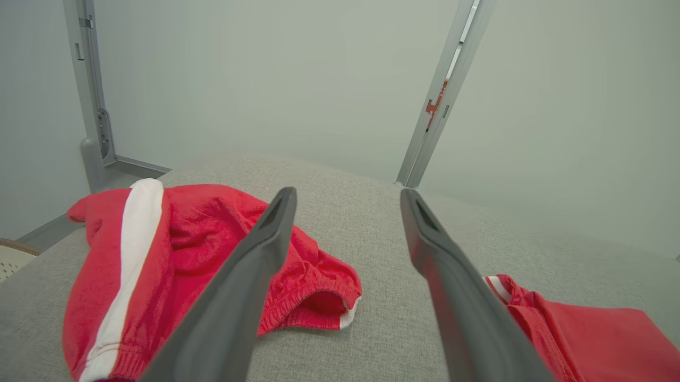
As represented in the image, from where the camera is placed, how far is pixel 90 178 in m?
0.638

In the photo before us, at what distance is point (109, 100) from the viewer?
31.89 inches

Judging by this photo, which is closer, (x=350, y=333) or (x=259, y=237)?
(x=259, y=237)

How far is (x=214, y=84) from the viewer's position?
751 mm

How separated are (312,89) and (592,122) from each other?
2.498 ft

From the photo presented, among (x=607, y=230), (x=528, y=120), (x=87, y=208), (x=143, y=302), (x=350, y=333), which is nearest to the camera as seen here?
(x=143, y=302)

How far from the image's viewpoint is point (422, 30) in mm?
632

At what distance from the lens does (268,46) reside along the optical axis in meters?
0.691

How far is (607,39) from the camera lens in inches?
22.87

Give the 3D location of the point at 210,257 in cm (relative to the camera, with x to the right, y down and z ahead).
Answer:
(-11.2, 6.6, 22.7)

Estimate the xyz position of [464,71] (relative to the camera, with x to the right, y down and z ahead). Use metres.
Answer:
(0.326, -0.287, 0.661)

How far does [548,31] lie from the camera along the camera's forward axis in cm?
59.4

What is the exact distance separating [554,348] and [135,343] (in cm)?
29.1

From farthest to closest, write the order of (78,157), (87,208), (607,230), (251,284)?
(607,230) > (78,157) > (87,208) > (251,284)

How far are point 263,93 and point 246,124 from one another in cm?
11.3

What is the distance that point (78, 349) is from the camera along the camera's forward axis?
14.7 cm

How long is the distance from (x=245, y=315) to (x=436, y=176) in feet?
2.628

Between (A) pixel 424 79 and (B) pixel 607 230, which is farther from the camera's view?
(B) pixel 607 230

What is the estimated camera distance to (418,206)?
94 mm

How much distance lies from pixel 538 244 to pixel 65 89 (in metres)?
0.959

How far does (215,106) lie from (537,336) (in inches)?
33.86

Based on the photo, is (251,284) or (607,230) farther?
(607,230)

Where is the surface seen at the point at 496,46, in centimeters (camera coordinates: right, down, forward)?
(39.3, -33.6, 62.5)
